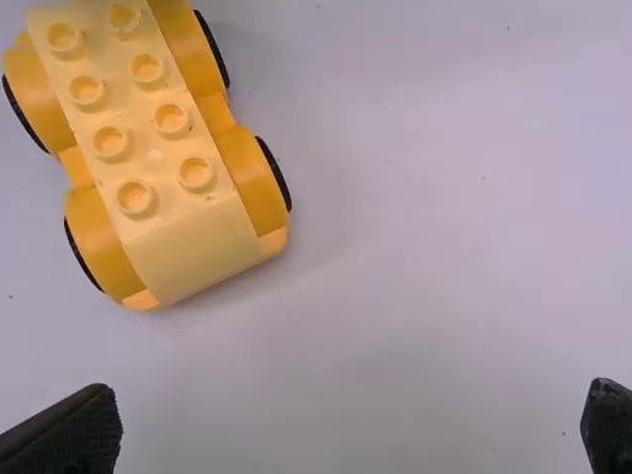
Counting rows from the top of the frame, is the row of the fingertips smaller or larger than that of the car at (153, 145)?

The row number is larger for the fingertips.

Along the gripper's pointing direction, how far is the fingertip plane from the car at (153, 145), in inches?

Something like 2.1 in.

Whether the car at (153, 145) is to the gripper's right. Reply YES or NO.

NO.

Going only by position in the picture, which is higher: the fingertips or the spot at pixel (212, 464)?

In the picture, the fingertips appear higher than the spot at pixel (212, 464).

